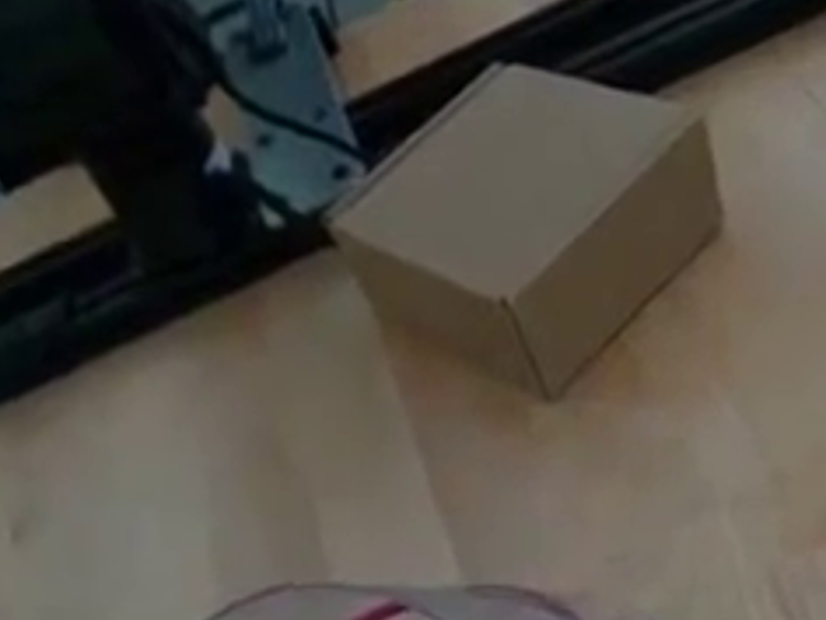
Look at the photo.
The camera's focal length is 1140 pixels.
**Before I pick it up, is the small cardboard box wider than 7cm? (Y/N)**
Y

